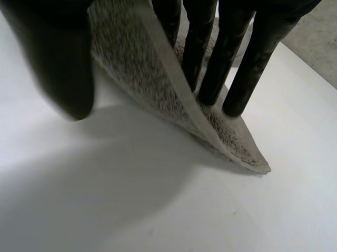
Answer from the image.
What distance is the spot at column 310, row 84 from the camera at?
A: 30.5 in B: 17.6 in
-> B
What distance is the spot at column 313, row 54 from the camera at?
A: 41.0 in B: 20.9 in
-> B
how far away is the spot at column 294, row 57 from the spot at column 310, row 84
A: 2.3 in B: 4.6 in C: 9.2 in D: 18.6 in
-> B
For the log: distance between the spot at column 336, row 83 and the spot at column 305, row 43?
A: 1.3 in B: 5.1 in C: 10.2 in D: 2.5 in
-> B
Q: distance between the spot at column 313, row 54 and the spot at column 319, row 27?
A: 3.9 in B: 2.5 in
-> B
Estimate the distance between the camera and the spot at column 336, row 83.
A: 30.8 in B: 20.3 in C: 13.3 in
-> B
